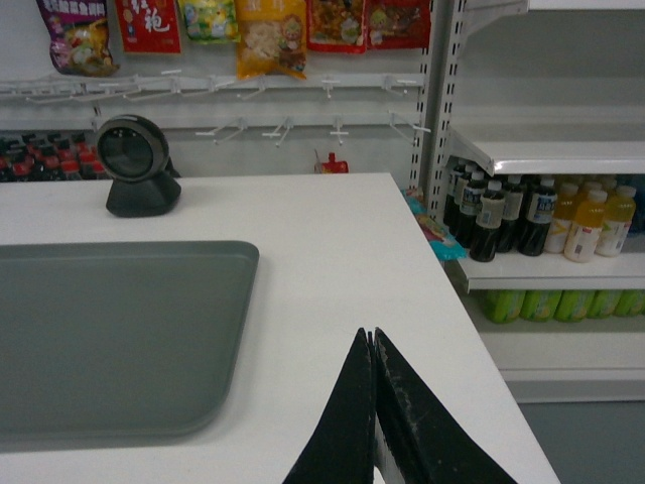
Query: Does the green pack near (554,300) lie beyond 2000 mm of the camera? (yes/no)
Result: no
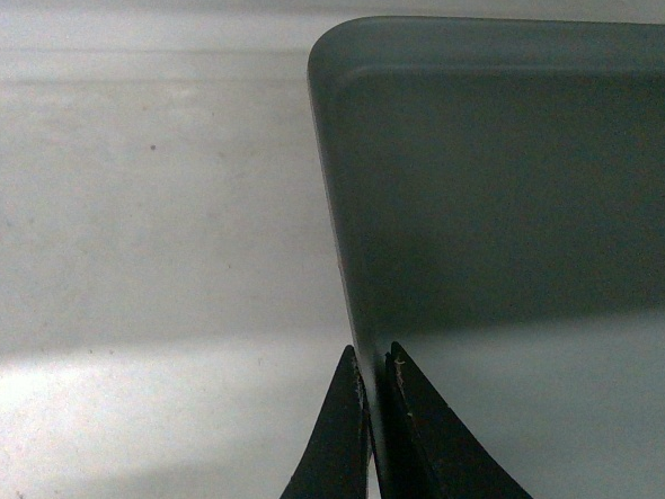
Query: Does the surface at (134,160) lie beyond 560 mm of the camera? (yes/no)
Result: no
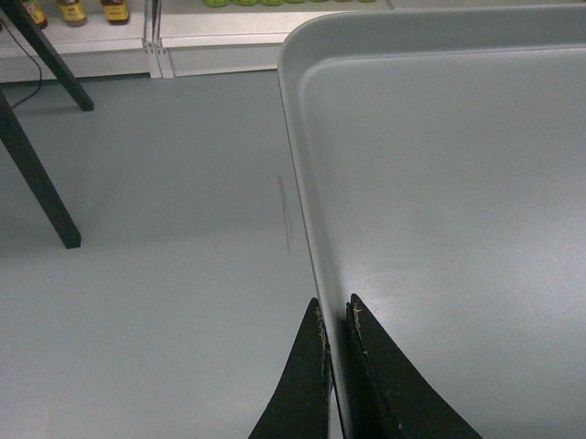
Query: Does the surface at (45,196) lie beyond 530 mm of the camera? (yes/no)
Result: yes
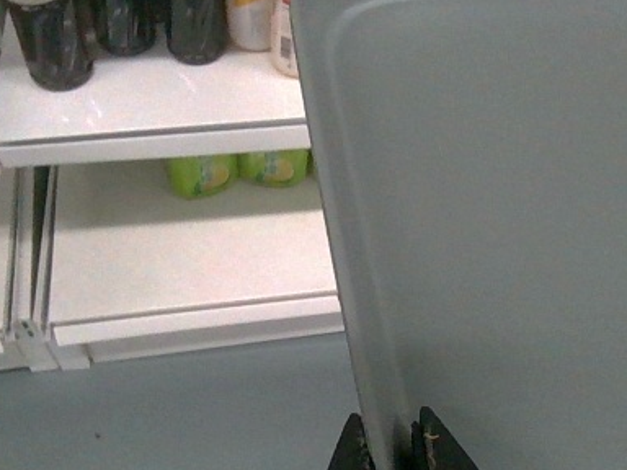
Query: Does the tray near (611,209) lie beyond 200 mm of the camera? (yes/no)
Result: no
